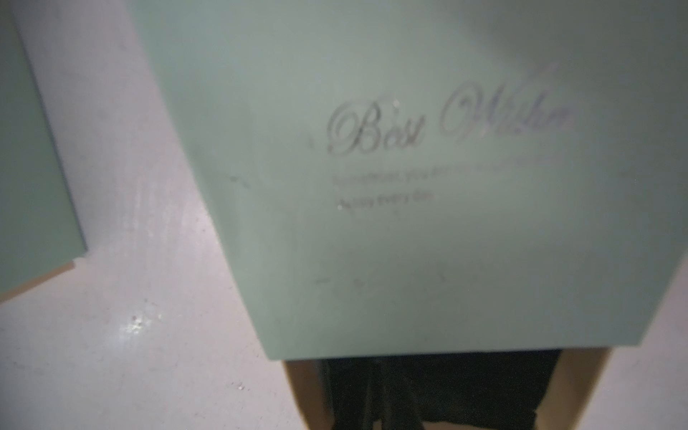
more remote of the point at (86, 155) and the point at (149, 331): The point at (149, 331)
measured depth of the point at (271, 400): 127 millimetres
sensor-to-point at (190, 383) distance: 123 millimetres
which nearer the point at (125, 241) vs the point at (371, 405): The point at (371, 405)
the point at (190, 205) depth (from camera): 87 millimetres
